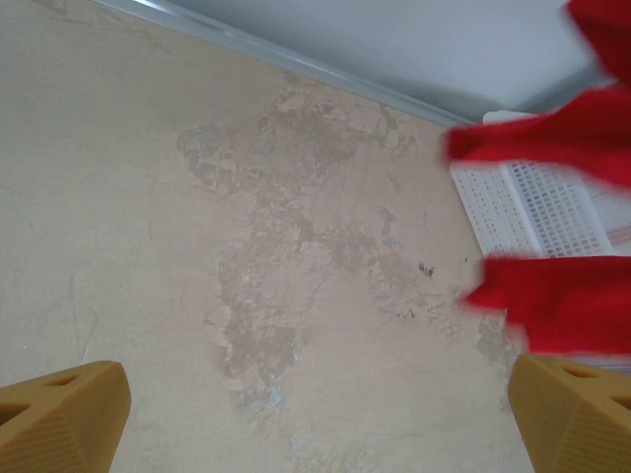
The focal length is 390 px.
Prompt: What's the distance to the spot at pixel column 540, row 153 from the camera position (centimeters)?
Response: Looks like 13.6 cm.

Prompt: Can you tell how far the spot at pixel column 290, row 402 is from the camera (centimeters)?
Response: Close to 36.6 cm.

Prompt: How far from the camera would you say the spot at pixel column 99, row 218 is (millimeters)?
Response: It's roughly 325 mm from the lens.

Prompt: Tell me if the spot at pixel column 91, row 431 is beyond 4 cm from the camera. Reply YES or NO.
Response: YES.

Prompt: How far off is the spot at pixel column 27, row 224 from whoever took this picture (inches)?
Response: Roughly 11.6 in.

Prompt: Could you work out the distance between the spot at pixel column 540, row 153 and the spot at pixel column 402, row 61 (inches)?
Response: It comes to 23.2 in.

